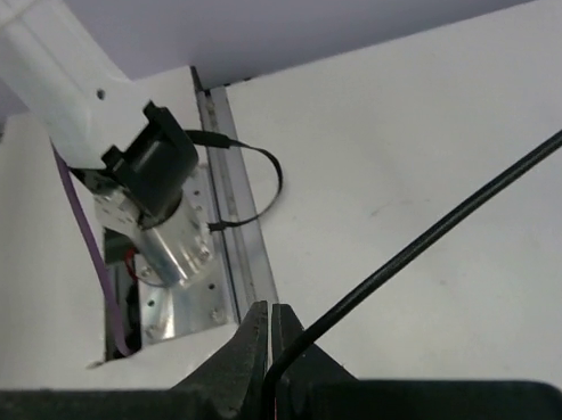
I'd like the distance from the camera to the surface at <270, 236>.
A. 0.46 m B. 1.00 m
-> A.
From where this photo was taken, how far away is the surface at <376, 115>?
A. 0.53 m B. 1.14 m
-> A.
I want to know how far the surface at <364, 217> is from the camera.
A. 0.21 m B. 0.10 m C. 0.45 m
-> C.
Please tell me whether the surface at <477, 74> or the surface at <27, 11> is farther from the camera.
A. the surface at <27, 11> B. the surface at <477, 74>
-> B.
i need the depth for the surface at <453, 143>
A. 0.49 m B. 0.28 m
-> A.
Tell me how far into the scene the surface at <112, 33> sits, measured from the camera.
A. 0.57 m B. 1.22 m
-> A.
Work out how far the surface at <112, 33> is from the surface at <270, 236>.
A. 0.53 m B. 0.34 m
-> B.
